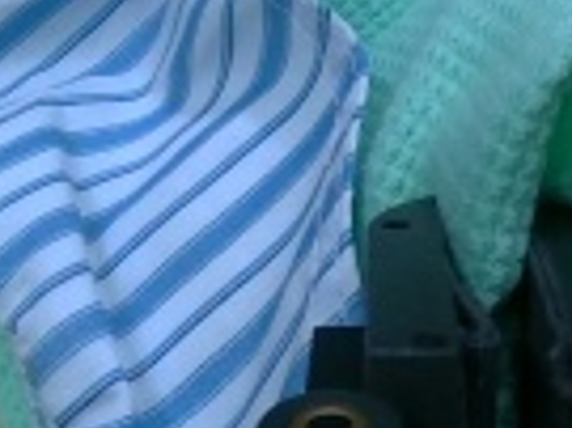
<question>Find out if the striped cloth at (x=120, y=192) is farther than 2 inches from the camera</question>
<answer>Yep.</answer>
<question>Find out if the green cloth at (x=565, y=65) is farther than 2.2 inches from the camera</question>
<answer>Yep.</answer>
<question>Find out if the surface at (x=163, y=171) is farther than 4 inches from the camera</question>
<answer>Yep.</answer>
<question>Find out if the surface at (x=86, y=235) is farther than 8.6 inches from the camera</question>
<answer>Nope.</answer>
<question>Find out if the surface at (x=141, y=129) is farther than 3.6 inches from the camera</question>
<answer>Yep.</answer>
